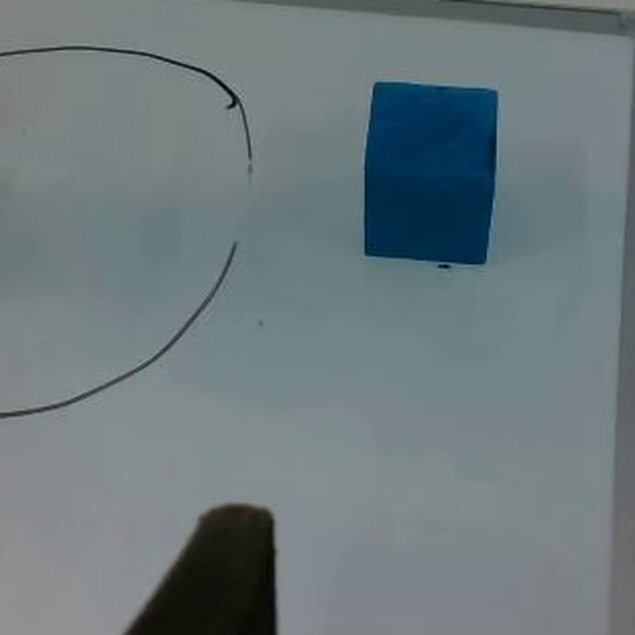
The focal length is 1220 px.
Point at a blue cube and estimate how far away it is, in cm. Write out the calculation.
Pixel: (431, 137)
Endpoints: (423, 258), (436, 87)
Size in pixels = sqrt((436 - 423)^2 + (258 - 87)^2) = 171 px
True size ≈ 6.7 cm
Depth = focal length * true size / size in pixels = 1220 * 6.7 / 171 = 47.8 cm
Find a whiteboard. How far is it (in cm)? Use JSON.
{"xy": [435, 427], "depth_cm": 43.1}
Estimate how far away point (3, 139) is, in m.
0.54
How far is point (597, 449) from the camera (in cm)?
42.3
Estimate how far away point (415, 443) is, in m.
0.43
